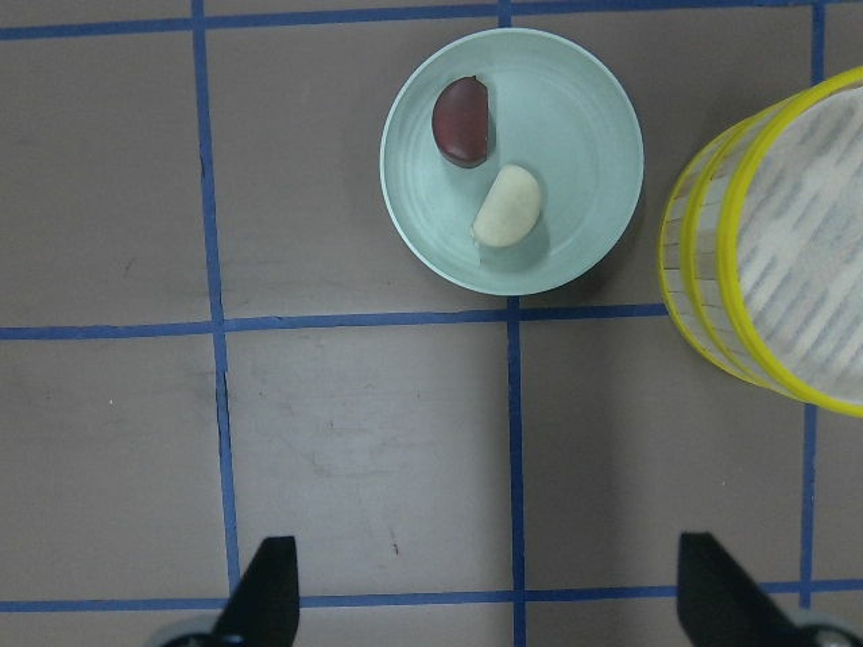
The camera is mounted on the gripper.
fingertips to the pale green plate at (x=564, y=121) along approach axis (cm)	35
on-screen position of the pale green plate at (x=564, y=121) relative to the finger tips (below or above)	above
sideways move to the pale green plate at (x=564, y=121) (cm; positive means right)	+9
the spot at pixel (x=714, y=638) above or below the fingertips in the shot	below
